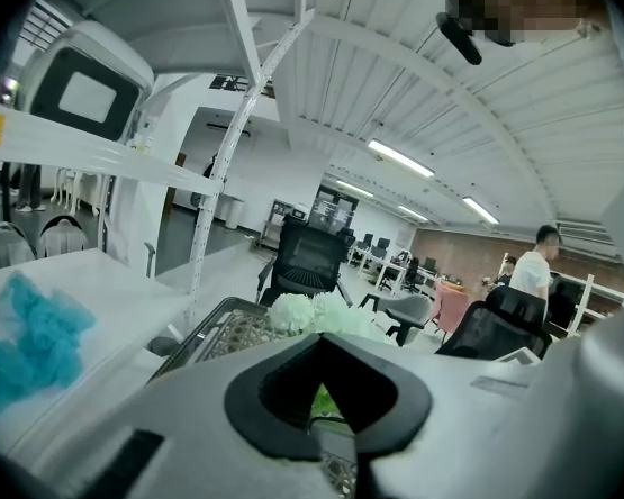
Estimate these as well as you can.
Query: hey which is further back, the spot at 405,115 or the spot at 193,144
Tell me briefly.
Result: The spot at 193,144 is the farther one.
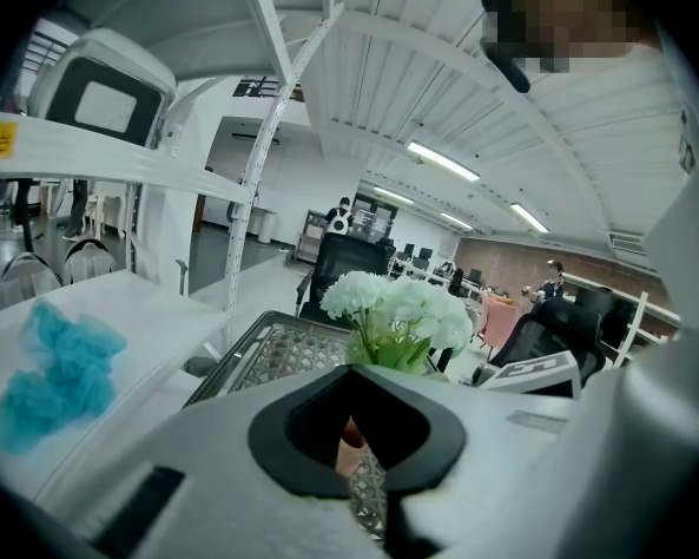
Query: hey which is further back, the spot at 289,334 or the spot at 309,224
Tell me briefly.
Result: The spot at 309,224 is the farther one.
